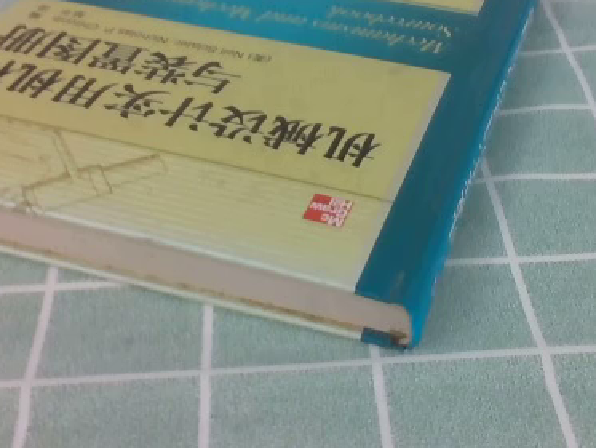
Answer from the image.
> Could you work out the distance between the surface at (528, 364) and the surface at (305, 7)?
It's about 18.7 cm.
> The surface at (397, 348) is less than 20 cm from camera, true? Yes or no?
no
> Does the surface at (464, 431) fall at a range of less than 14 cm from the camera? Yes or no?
no
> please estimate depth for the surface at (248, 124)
The depth is 33.8 cm.
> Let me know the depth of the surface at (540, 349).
Estimated at 28.6 cm.
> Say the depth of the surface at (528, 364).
Roughly 28.2 cm from the viewpoint.
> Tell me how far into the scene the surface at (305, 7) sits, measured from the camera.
Maybe 40.0 cm.
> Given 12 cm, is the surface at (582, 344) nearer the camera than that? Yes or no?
no
